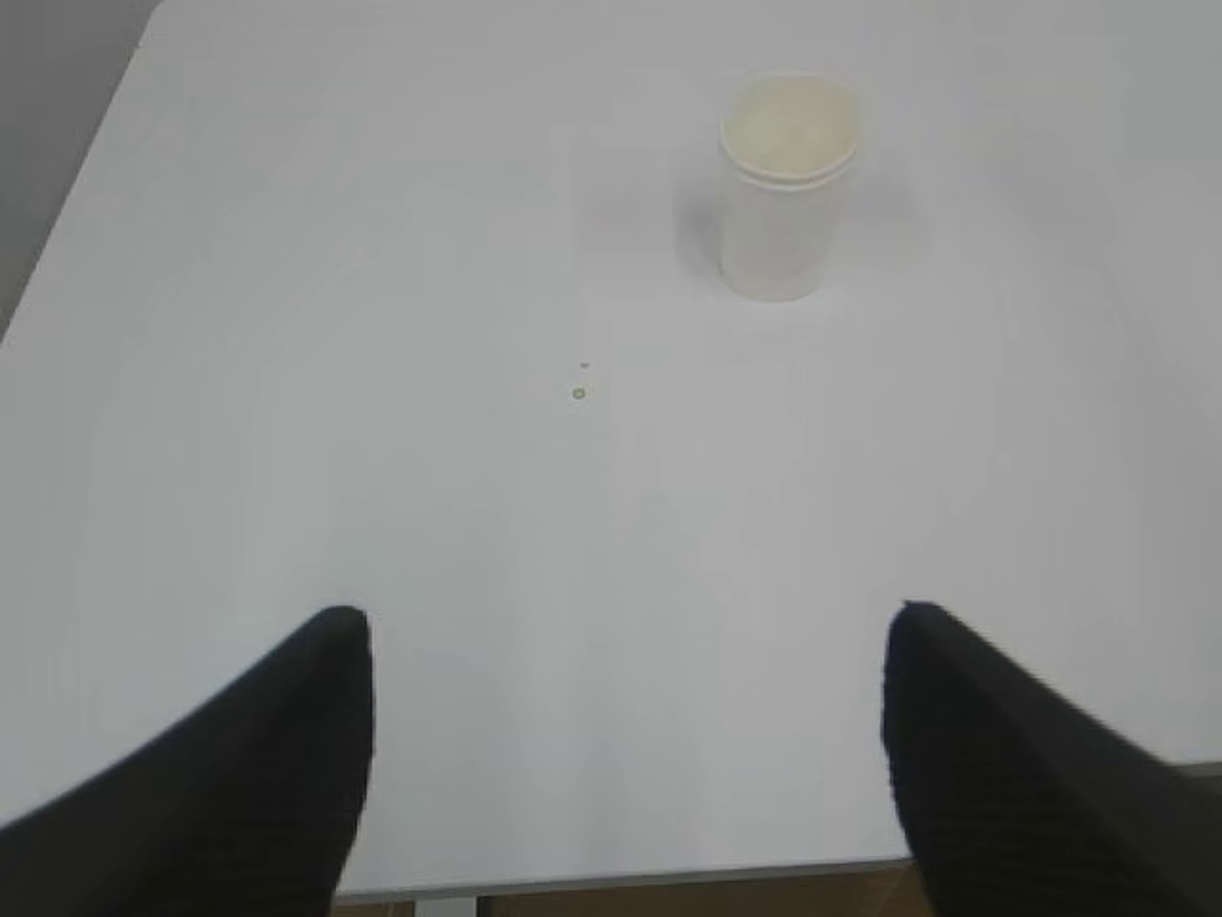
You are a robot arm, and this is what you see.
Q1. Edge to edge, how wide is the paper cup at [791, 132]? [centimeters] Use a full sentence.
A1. Side to side, the width of the paper cup at [791, 132] is about 5.4 centimetres.

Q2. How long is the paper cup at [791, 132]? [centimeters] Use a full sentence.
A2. Lengthwise, the paper cup at [791, 132] comes in at around 10.8 centimetres.

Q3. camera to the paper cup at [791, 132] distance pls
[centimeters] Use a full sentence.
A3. Relative to the camera, the paper cup at [791, 132] sits at a depth of 46.7 centimetres.

